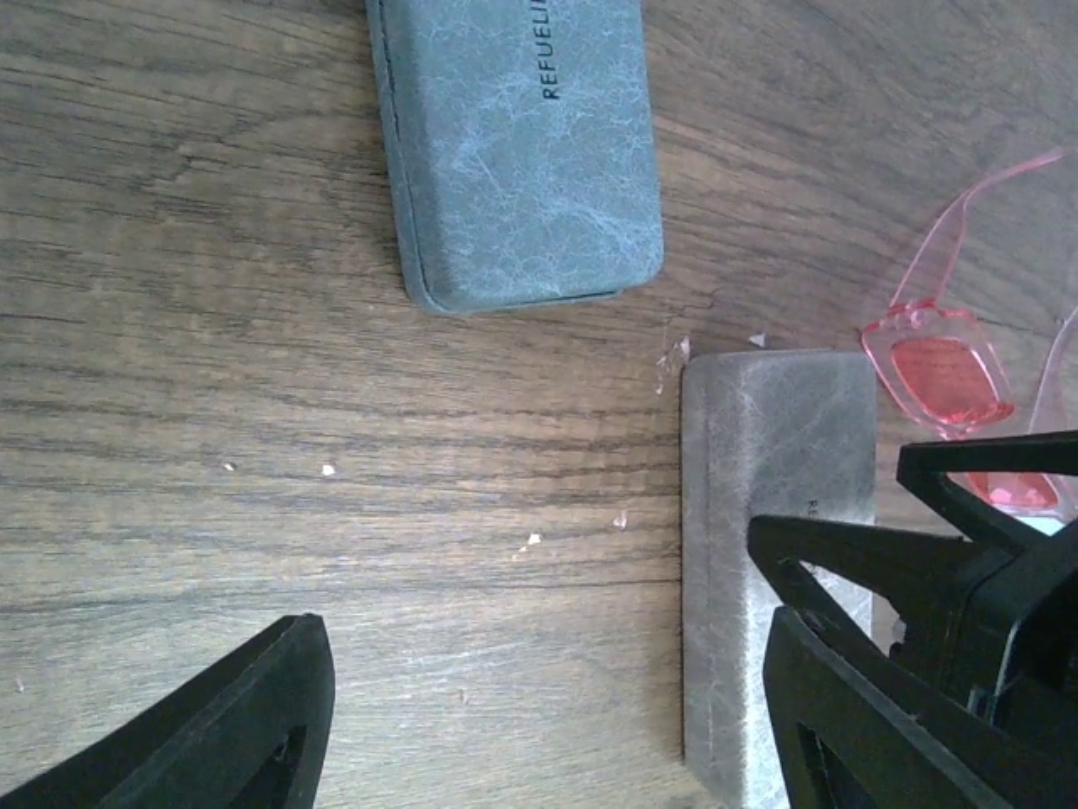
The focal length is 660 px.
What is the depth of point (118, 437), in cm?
15.3
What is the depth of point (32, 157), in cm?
14.1
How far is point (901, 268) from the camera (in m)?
0.294
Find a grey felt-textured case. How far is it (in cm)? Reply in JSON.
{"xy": [514, 100], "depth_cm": 15.8}
